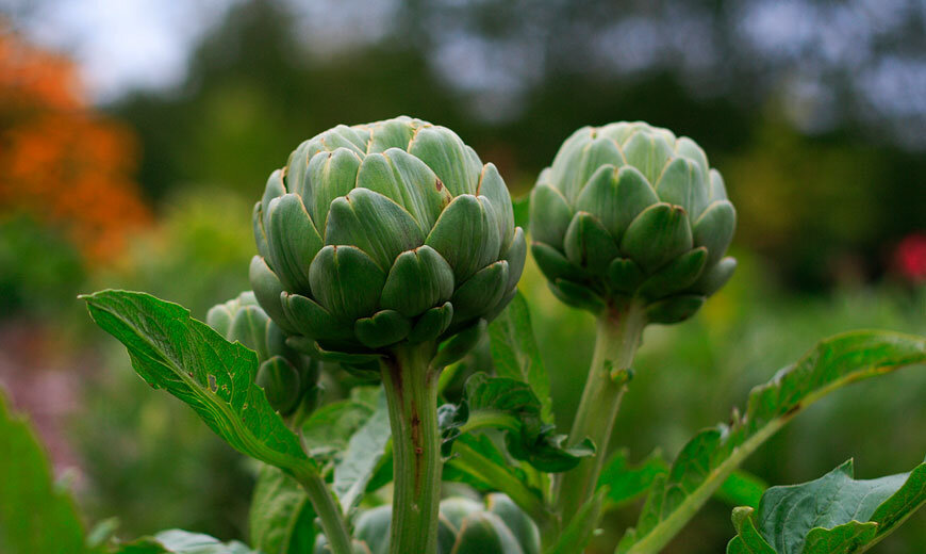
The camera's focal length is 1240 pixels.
the green leaf at x=199, y=373 z-depth	46.2 cm
the artichoke at x=384, y=239 physical width	9.9 cm
